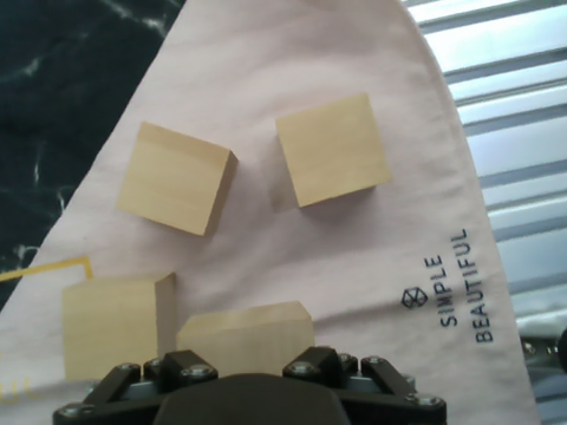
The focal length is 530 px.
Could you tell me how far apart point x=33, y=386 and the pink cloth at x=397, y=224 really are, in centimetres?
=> 29.3 centimetres
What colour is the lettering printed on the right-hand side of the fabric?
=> Dark, nearly black
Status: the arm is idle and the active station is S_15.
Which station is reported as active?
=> The active station is S_15.
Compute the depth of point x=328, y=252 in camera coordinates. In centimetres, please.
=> 39.0 centimetres
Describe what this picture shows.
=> Four pale wooden blocks lie on a light pink cloth with printed words, with a dark marbled surface on the left, ridged silvery metal on the right and a black gripper at the bottom.
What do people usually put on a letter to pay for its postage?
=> People usually put a stamp on it.
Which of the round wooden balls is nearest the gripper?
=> None; they're blocks, not balls.
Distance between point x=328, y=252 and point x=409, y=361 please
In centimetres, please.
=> 9.7 centimetres
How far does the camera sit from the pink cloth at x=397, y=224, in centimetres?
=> 38.9 centimetres
